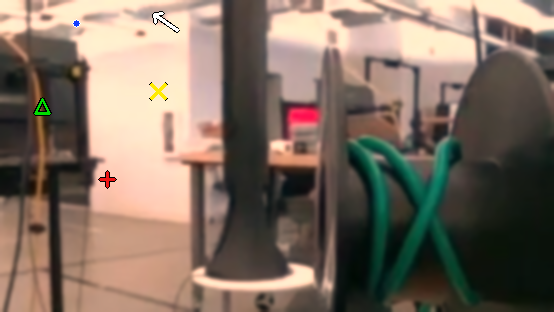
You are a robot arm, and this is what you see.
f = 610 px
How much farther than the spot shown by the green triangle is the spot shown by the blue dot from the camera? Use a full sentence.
The extra depth of the spot shown by the blue dot over the spot shown by the green triangle is 333 centimeters.
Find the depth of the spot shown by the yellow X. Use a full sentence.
The spot shown by the yellow X is at a depth of 571 centimeters.
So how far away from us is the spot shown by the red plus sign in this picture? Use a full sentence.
The z-distance from the camera to the spot shown by the red plus sign is 590 centimeters.
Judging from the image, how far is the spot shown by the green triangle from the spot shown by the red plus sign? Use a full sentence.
The distance from the spot shown by the green triangle to the spot shown by the red plus sign is 357 centimeters.
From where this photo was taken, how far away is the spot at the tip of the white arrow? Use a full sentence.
The camera is separated from the spot at the tip of the white arrow by 571 centimeters.
